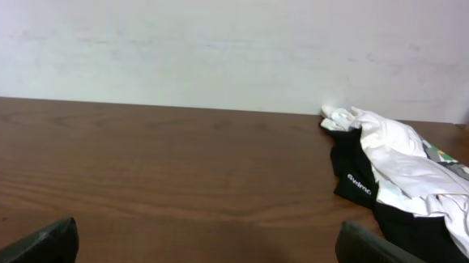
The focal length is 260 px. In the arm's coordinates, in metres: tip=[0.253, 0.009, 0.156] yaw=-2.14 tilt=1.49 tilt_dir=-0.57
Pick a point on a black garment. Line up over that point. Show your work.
Black garment: pixel (419, 234)
Going straight down, the gripper lands: below the picture
Gap right in the picture ≈ 0.244 m
Gap up in the picture ≈ 0.149 m
Picture right, in the arm's axes = (cos(yaw), sin(yaw)) = (cos(-2.14), sin(-2.14)) = (-0.539, -0.842)
Picture up, in the arm's axes = (-sin(yaw), cos(yaw)) = (0.842, -0.539)
Move = gap right × picture right + gap up × picture up = 0.244 × (-0.539, -0.842) + 0.149 × (0.842, -0.539) = (-0.006, -0.286) m
Target = tip + move = (0.253, 0.009) + (-0.006, -0.286) = (0.247, -0.277) m
Length of the move = √((-0.006)² + (-0.286)²) = 0.286 m
Already lined up (within 0.02 m)? 0.286 ≥ 0.02, so no
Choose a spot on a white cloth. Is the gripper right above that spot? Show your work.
White cloth: pixel (423, 189)
Going straight down, the gripper lands: below the picture
Gap right in the picture ≈ 0.281 m
Gap up in the picture ≈ 0.206 m
Picture right, in the arm's axes = (cos(yaw), sin(yaw)) = (cos(-2.14), sin(-2.14)) = (-0.539, -0.842)
Picture up, in the arm's axes = (-sin(yaw), cos(yaw)) = (0.842, -0.539)
Move = gap right × picture right + gap up × picture up = 0.281 × (-0.539, -0.842) + 0.206 × (0.842, -0.539) = (0.022, -0.348) m
Target = tip + move = (0.253, 0.009) + (0.022, -0.348) = (0.275, -0.339) m
Length of the move = √(0.022² + (-0.348)²) = 0.349 m
Lined up (within 0.02 m)? 0.349 ≥ 0.02, so no
